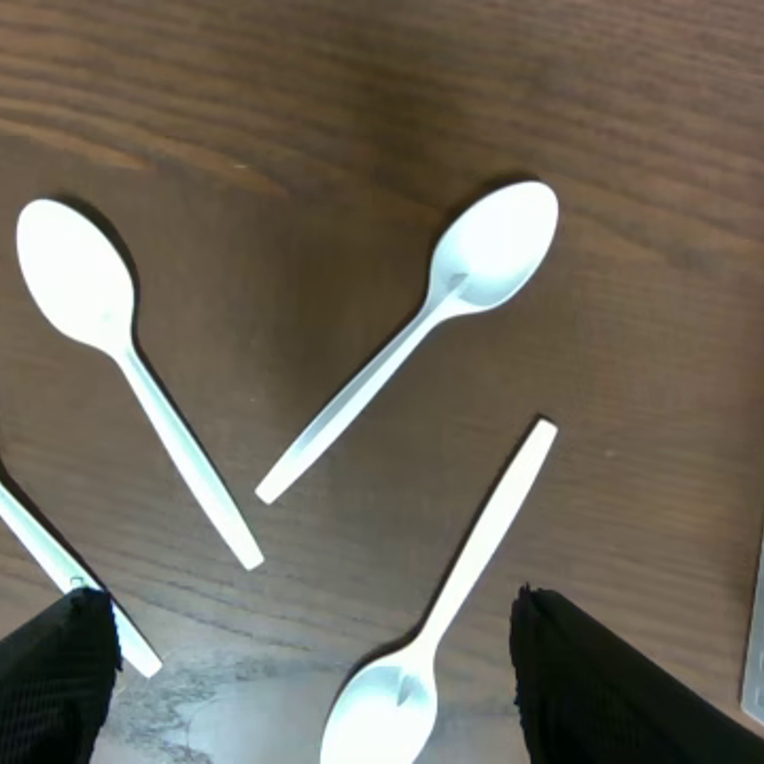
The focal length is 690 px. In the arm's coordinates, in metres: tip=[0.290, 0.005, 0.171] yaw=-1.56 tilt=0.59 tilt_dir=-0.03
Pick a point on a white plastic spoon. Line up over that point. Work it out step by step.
White plastic spoon: pixel (497, 240)
Where the gripper would land: (293, 528)
Error right in the image ≈ 0.080 m
Error up in the image ≈ 0.115 m
Image right, in the arm's axes = (cos(yaw), sin(yaw)) = (cos(-1.56), sin(-1.56)) = (0.011, -1.000)
Image up, in the arm's axes = (-sin(yaw), cos(yaw)) = (1.000, 0.011)
Move = error right × image right + error up × image up = 0.080 × (0.011, -1.000) + 0.115 × (1.000, 0.011) = (0.116, -0.079) m
Target = tip + move = (0.290, 0.005) + (0.116, -0.079) = (0.406, -0.074) m
Distance to move = √(0.116² + (-0.079)²) = 0.140 m
Already lined up (within 0.02 m)? 0.140 ≥ 0.02, so no
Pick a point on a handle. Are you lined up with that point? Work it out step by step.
Handle: pixel (185, 453)
Where the gripper would land: (293, 528)
Error right in the image ≈ -0.044 m
Error up in the image ≈ 0.029 m
Image right, in the arm's axes = (cos(yaw), sin(yaw)) = (cos(-1.56), sin(-1.56)) = (0.011, -1.000)
Image up, in the arm's axes = (-sin(yaw), cos(yaw)) = (1.000, 0.011)
Move = error right × image right + error up × image up = -0.044 × (0.011, -1.000) + 0.029 × (1.000, 0.011) = (0.029, 0.044) m
Target = tip + move = (0.290, 0.005) + (0.029, 0.044) = (0.319, 0.049) m
Distance to move = √(0.029² + 0.044²) = 0.053 m
Lined up (within 0.02 m)? 0.053 ≥ 0.02, so no
